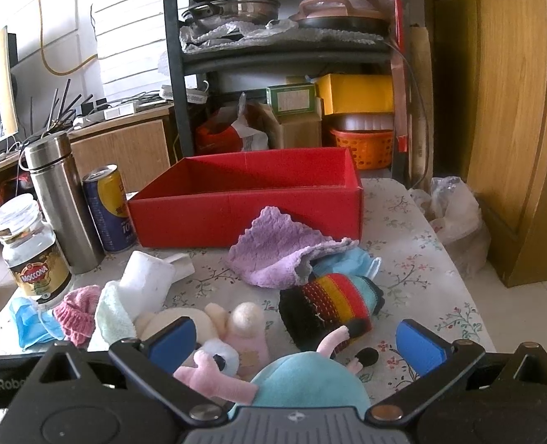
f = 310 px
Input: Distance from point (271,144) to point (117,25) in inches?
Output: 29.8 inches
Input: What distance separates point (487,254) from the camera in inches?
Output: 26.6 inches
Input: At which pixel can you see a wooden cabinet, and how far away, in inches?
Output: (521,119), 19.6 inches
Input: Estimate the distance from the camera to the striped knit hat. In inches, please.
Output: 9.2 inches
